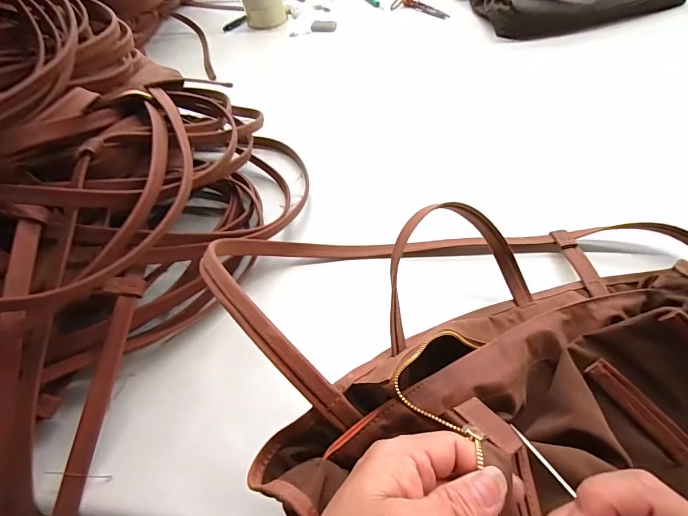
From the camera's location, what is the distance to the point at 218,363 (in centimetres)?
36.0

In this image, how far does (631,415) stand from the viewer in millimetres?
257

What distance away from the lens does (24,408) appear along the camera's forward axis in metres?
0.286

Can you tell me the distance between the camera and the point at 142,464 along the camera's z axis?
29.7 centimetres

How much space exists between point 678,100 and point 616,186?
15.9cm

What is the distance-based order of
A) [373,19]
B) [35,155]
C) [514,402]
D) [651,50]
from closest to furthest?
[514,402], [35,155], [651,50], [373,19]

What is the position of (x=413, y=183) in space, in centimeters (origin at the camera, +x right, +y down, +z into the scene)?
(15.1, -16.2, 80.9)

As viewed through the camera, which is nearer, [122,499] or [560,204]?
[122,499]

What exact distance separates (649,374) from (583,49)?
73.2 centimetres

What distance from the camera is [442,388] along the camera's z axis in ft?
0.804

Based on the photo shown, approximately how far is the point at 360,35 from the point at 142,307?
29.06 inches

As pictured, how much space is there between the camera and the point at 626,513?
0.504 feet

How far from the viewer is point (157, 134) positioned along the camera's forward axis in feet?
1.258

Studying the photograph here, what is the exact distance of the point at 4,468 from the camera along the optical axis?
280mm

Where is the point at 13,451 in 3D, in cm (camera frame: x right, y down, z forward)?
(-25.0, 14.6, 28.1)

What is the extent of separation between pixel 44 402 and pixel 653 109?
938 mm

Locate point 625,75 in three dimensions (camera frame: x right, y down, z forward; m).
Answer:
(0.519, -0.337, 0.685)

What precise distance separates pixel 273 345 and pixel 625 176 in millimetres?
739

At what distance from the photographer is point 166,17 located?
0.919 m

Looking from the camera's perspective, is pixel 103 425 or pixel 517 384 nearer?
pixel 517 384

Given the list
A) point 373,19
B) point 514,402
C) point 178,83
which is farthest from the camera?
point 373,19

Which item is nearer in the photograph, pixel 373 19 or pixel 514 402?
pixel 514 402

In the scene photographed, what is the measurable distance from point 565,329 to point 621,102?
2.005 feet
